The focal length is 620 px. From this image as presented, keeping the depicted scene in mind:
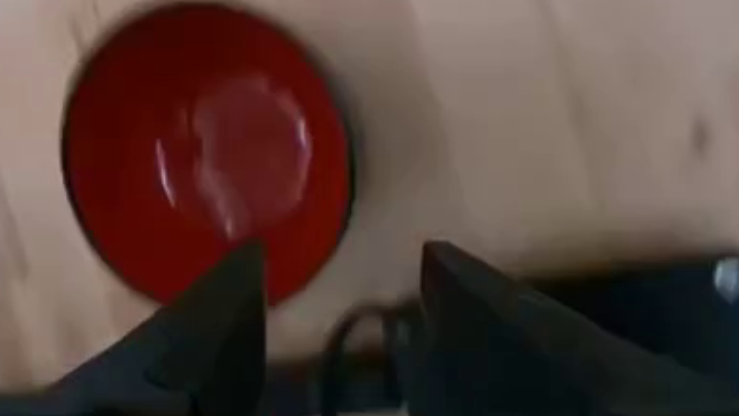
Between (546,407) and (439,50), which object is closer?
(546,407)

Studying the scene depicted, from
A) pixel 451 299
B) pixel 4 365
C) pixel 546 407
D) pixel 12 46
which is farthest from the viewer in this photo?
pixel 4 365

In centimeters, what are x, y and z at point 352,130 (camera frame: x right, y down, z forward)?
(-0.8, -3.3, 25.7)

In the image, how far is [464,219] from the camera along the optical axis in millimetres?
255

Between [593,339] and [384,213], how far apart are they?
18.4 centimetres

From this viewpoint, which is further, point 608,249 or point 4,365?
point 4,365

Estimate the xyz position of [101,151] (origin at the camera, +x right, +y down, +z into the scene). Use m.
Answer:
(-0.103, -0.022, 0.223)

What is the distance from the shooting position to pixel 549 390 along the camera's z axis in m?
0.07

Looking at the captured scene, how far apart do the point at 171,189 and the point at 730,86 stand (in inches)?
7.97

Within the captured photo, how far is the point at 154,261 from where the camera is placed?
0.22 metres

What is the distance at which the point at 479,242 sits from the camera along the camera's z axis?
25.5cm

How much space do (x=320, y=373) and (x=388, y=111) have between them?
11.3cm

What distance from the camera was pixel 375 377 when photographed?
0.837 feet

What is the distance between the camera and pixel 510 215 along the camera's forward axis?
0.25 metres

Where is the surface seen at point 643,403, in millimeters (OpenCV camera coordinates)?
(25, 18, 63)

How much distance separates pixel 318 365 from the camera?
269 mm

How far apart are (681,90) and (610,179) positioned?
0.04 meters

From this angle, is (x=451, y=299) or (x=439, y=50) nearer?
(x=451, y=299)

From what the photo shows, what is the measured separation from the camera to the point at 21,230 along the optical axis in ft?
1.00

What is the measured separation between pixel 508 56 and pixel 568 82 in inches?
0.93

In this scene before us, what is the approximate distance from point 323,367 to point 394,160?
92 mm

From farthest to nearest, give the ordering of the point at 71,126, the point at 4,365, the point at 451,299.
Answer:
the point at 4,365 → the point at 71,126 → the point at 451,299

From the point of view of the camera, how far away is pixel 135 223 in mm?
226
